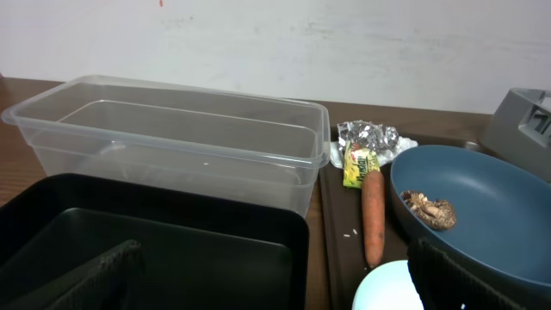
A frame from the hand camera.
The distance separating the surface at column 56, row 153 and the carrot at column 371, row 214 is roughly 33.1 centimetres.
The real-world distance between the surface at column 102, row 217 and the surface at column 65, row 155 is approximately 7.3 centimetres.
The distance from the camera to the surface at column 24, row 71 exceeds that to the surface at column 224, row 159 by 32.4 centimetres.
The carrot at column 371, row 214 lies at roughly 29.8 centimetres from the camera.
The z-distance from the camera to the surface at column 102, row 217 is 28.9 centimetres.
